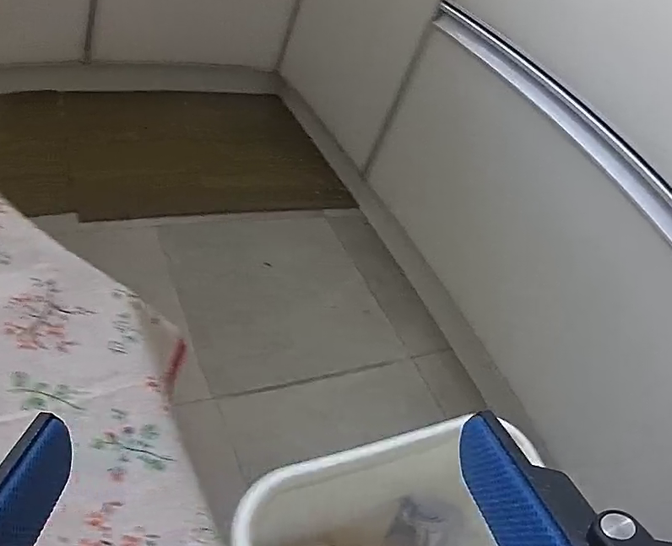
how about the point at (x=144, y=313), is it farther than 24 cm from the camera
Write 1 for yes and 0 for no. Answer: 1
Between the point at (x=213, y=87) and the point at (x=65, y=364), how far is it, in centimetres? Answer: 88.6 cm
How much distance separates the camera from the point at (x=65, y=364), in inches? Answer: 10.4 in
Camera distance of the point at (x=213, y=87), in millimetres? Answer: 1024 mm
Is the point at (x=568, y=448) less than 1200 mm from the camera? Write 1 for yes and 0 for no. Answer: 1
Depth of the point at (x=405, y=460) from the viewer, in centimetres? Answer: 31.9 cm
